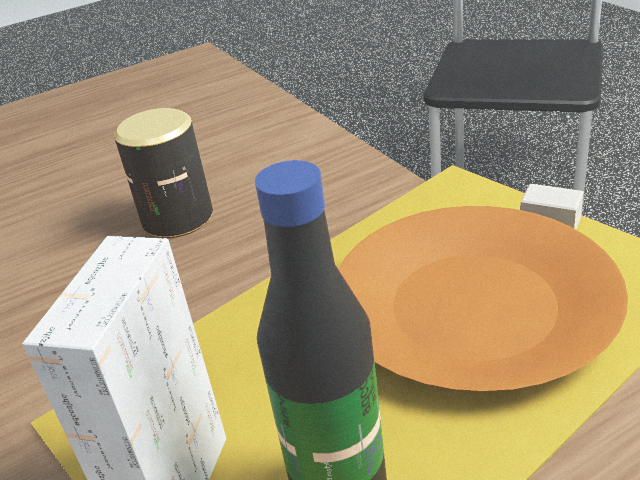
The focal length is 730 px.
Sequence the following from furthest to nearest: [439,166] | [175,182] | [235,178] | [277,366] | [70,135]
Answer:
[439,166] → [70,135] → [235,178] → [175,182] → [277,366]

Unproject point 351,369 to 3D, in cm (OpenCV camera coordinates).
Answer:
(1.6, 6.5, 36.6)

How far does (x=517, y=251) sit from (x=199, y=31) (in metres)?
3.659

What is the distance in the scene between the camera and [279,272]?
0.345 m

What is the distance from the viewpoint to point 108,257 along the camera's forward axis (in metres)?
0.400

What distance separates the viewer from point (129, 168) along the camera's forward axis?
2.256 feet

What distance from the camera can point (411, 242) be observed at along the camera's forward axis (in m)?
0.646

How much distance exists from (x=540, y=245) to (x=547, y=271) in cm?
2.9

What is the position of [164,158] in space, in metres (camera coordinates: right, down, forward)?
(-0.144, -0.075, 0.675)

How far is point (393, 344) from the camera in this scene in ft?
1.800

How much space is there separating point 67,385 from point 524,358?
31.8 centimetres

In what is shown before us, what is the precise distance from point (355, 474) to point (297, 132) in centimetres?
54.6

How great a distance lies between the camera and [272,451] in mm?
493

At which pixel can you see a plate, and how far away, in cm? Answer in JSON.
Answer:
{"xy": [485, 297], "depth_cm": 58.9}

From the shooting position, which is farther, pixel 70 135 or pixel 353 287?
pixel 70 135

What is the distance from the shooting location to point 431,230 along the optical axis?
25.72 inches

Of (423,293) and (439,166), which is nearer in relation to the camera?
(423,293)

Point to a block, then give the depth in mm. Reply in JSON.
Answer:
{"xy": [554, 203], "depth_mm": 638}

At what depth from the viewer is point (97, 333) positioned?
1.142 ft
